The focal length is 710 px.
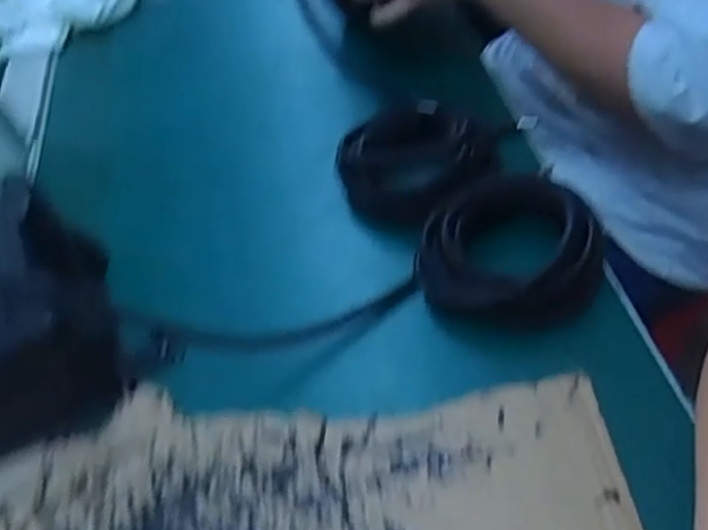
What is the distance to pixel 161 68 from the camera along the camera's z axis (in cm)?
88.4

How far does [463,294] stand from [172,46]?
57.7cm

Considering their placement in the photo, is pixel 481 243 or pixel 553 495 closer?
pixel 553 495

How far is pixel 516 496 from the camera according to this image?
36.8 centimetres

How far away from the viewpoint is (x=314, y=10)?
1.904 ft

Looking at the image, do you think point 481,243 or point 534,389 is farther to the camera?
point 481,243

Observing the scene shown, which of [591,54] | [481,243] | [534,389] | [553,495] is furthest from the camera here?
[591,54]

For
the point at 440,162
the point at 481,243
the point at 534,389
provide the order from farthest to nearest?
the point at 440,162
the point at 481,243
the point at 534,389

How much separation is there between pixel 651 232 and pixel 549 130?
147 millimetres

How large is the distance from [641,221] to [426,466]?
0.398 meters

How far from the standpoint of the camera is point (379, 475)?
0.396m

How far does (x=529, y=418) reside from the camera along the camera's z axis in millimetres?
394

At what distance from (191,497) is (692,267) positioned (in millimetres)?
528

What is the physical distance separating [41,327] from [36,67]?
18.11 inches

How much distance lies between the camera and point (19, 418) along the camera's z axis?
1.554ft

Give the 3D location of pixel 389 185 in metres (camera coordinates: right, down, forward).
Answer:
(0.031, -0.056, 0.512)

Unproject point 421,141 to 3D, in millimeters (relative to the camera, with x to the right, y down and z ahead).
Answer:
(56, -93, 544)

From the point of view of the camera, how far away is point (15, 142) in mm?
676

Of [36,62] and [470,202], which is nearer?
[470,202]

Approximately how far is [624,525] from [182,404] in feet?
0.884

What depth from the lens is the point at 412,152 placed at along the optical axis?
1.754 ft

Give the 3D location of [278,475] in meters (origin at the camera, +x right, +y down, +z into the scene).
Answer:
(-0.037, 0.119, 0.413)

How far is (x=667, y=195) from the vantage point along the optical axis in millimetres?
656
